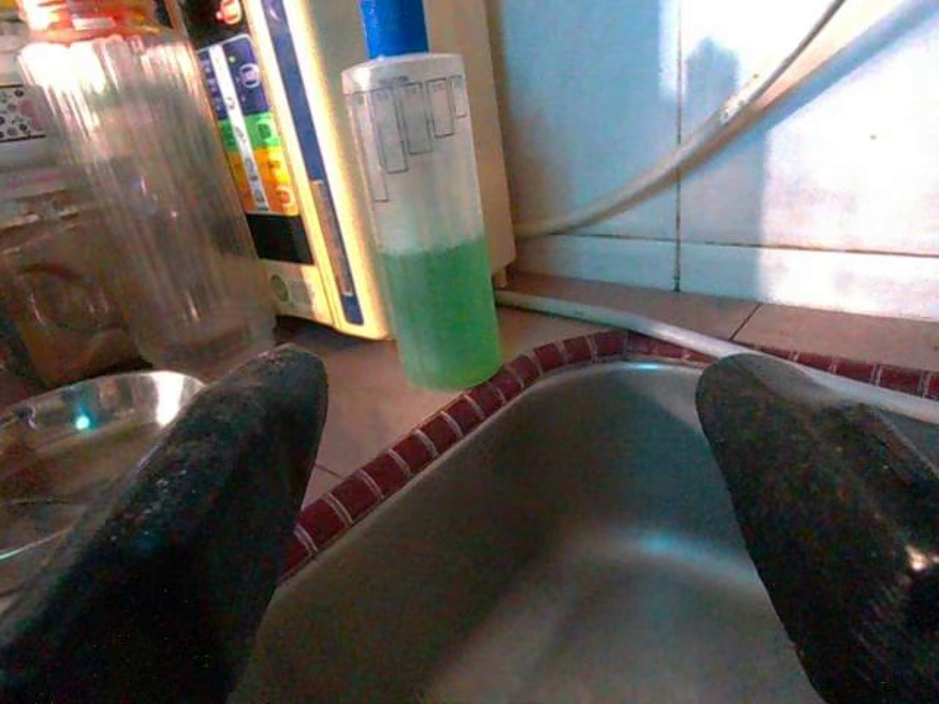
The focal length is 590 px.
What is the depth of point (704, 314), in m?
0.382
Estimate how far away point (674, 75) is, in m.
0.370
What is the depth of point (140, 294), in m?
0.384
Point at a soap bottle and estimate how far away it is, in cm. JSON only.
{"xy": [405, 96], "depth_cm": 27.5}
